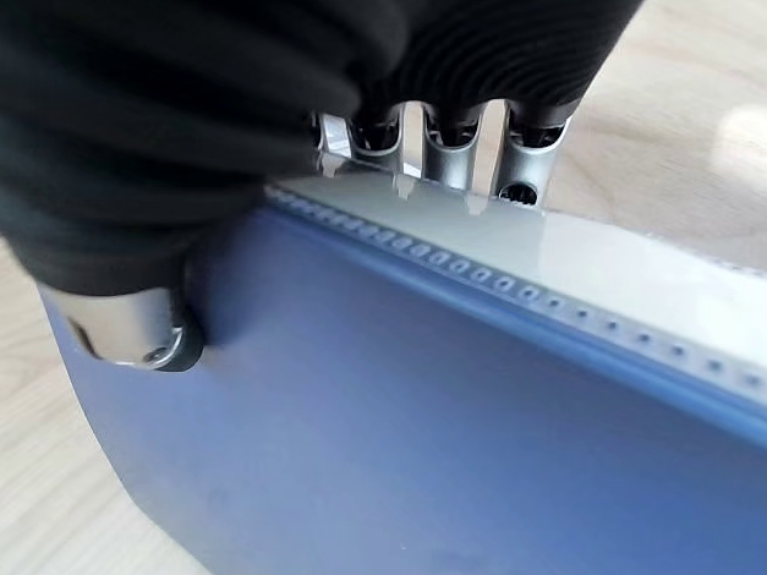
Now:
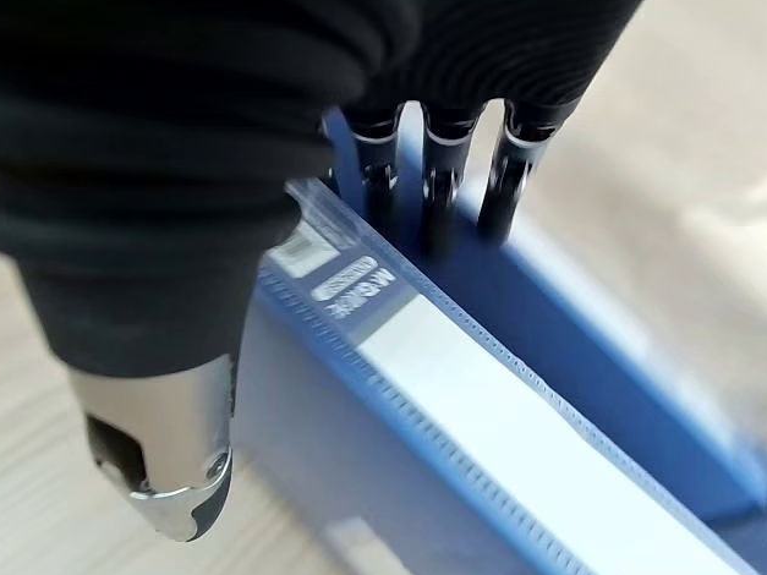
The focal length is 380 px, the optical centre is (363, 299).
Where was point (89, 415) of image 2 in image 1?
on the gripper
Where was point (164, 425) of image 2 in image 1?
on the gripper
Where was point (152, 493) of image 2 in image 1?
on the gripper
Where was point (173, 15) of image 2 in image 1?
on the gripper
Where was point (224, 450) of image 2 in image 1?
on the gripper
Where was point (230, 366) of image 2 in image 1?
on the gripper
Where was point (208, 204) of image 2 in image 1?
on the gripper
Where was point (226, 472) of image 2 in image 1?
on the gripper
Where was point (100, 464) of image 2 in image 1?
on the gripper
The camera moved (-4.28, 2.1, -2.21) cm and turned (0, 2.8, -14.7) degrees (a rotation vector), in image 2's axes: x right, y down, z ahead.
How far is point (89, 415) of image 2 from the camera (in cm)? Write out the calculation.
Same point in image 1: it moves with the camera, so can't triangulate
Estimated depth: about 6.6 cm
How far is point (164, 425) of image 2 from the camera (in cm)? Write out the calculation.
Same point in image 1: it moves with the camera, so can't triangulate
Estimated depth: about 6.5 cm
